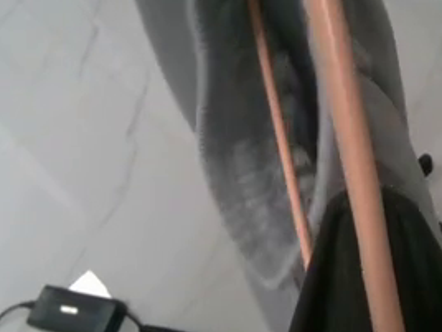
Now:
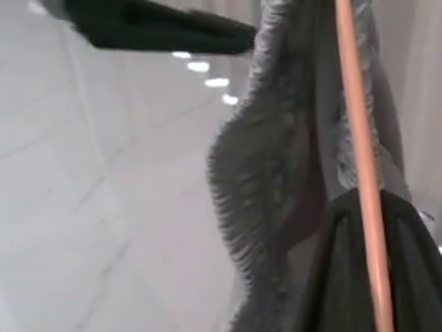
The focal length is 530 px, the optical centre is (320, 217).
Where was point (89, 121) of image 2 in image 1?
out of view
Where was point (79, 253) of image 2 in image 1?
[99, 116]
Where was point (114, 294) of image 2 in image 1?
[146, 150]
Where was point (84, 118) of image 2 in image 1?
out of view
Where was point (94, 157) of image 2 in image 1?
[80, 10]
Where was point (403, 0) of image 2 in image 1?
out of view
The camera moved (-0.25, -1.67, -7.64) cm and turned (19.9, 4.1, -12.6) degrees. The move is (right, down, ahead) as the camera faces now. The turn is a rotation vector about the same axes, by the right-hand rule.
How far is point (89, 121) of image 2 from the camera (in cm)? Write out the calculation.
Same point in image 1: out of view, so can't triangulate
Depth ≈ 219.3 cm
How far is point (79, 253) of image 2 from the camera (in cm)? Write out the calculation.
Same point in image 1: (99, 116)
Lens distortion: small
Without the rotation = (99, 116) rotated by (-19.9, -4.1, 12.6) degrees = (66, 249)
Disparity in x = 66 − 79 = -13 px
Pixels from centre = 66 − 320 = -254 px
Depth = (focal length × move right − pixels from centre × move ahead) / disparity = (530 × (-0.25) − (-254) × (-7.64)) / (-13) = (-132.5 − 1940.56) / (-13) = -2073.06 / (-13) = 159.5 cm
